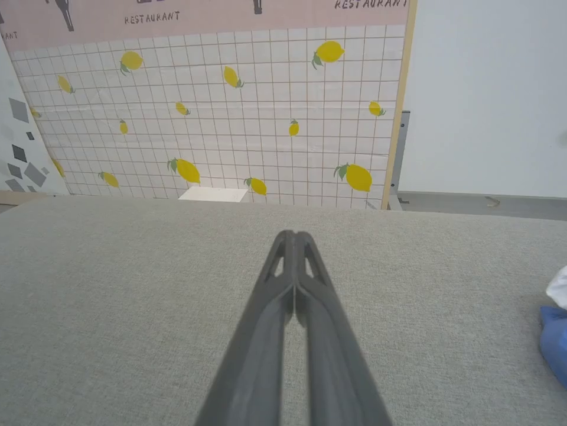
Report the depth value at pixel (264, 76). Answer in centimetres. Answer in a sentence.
The camera is 82.9 centimetres from pixel (264, 76).
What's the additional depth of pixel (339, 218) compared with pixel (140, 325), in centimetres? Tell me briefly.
About 15.9 centimetres.
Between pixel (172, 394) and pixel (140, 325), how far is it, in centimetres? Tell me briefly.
Just about 7.8 centimetres.
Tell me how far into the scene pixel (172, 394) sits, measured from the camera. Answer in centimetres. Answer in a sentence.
The camera is 20.3 centimetres from pixel (172, 394).
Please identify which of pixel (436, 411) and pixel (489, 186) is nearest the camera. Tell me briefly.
Looks like pixel (436, 411).
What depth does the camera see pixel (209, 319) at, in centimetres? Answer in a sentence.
It's 25.8 centimetres away.
